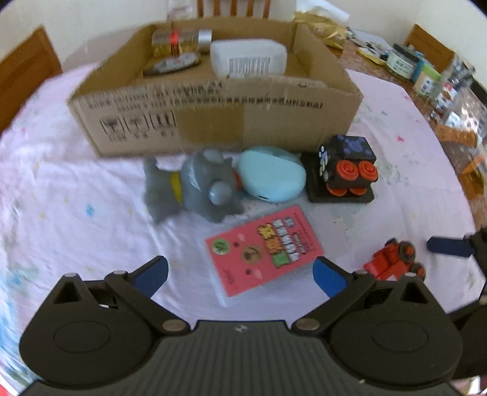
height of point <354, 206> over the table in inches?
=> 0.0
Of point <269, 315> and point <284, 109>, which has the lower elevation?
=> point <269, 315>
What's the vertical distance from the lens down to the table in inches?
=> 6.4
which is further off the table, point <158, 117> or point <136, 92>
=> point <136, 92>
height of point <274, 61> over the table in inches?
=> 1.7
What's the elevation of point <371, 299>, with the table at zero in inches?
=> 3.0
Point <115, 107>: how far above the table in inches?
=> 2.5
